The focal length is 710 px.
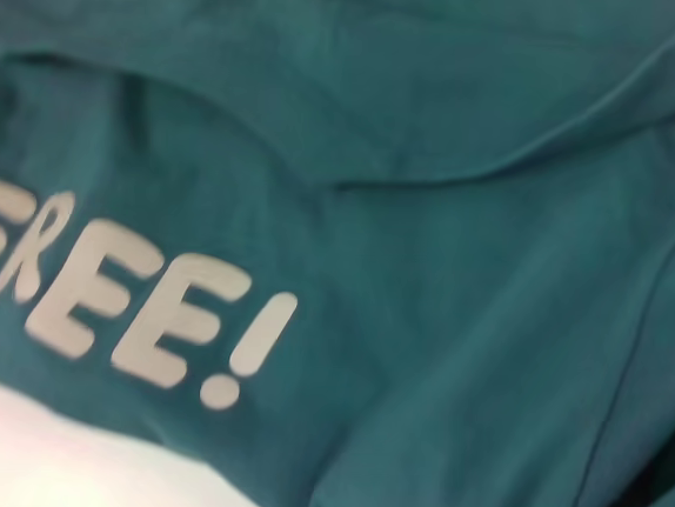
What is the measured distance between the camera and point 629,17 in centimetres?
25.5

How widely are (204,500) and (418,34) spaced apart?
7.46 inches

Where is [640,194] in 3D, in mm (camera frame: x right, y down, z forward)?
(101, -20, 235)

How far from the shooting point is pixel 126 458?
0.870 feet

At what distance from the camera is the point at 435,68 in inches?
10.66

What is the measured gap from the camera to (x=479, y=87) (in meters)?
0.264

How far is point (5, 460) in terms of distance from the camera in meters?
0.280

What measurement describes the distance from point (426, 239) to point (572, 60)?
0.083 metres

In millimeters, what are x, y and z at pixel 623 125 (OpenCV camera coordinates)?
(99, -44, 245)

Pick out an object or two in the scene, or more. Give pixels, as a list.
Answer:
- blue shirt (469, 205)

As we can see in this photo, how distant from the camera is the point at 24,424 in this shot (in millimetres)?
282

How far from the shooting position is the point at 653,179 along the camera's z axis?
237 millimetres

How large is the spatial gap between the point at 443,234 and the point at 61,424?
6.40 inches

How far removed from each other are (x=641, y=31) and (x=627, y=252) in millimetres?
83

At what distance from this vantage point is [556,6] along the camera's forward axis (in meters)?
0.265
